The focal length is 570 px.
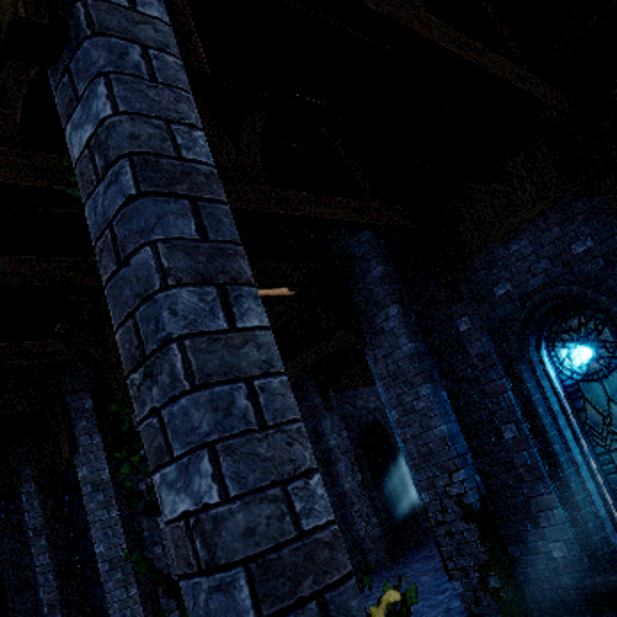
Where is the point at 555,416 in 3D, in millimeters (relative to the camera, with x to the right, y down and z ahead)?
(3860, 1707, 8626)

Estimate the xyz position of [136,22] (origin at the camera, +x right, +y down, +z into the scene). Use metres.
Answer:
(-0.77, -1.28, 2.64)

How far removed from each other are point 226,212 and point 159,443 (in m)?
1.00

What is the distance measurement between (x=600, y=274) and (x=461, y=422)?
347 centimetres

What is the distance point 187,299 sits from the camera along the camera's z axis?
2.15 meters

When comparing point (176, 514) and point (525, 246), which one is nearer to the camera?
point (176, 514)

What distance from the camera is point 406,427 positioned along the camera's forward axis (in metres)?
10.2

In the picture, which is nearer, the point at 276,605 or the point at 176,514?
the point at 276,605

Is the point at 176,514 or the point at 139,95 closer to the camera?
the point at 176,514

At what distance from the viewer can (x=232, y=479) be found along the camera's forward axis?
193 centimetres

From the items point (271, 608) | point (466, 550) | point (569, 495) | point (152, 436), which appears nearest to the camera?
point (271, 608)

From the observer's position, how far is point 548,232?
8.68 meters

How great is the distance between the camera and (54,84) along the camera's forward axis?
2710 millimetres

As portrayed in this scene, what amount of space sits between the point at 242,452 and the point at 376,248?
29.6ft

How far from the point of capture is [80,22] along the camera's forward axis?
2.50 meters

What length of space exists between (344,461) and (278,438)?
17539 millimetres

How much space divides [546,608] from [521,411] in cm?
320

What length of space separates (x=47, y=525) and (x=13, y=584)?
157cm

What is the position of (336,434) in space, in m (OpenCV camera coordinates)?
(0.99, 4.34, 19.27)

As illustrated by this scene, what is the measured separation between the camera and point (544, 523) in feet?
28.9

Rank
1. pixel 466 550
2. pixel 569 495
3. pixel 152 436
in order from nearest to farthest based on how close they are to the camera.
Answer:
pixel 152 436, pixel 569 495, pixel 466 550

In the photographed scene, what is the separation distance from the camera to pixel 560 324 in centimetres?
897

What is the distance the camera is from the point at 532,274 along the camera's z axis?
8888 millimetres
